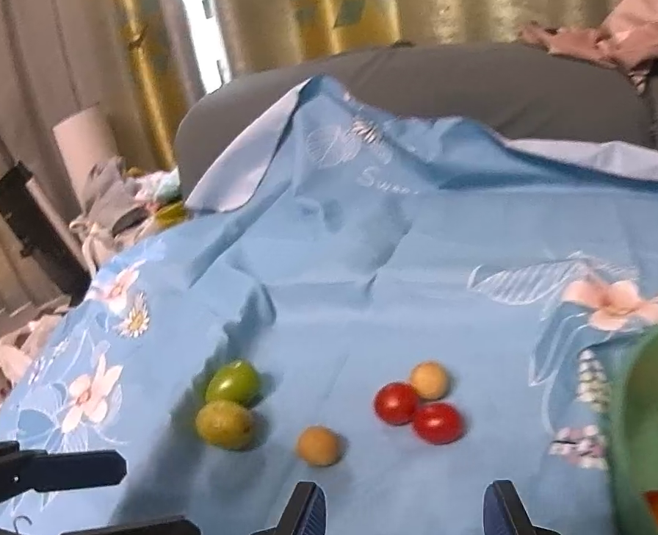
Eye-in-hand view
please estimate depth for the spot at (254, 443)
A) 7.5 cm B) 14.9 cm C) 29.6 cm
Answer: C)
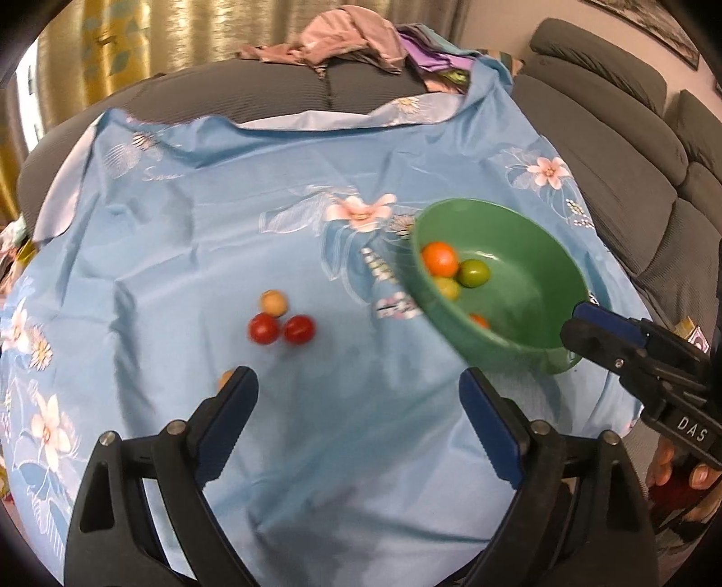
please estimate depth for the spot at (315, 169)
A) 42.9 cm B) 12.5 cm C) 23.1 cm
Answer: A)
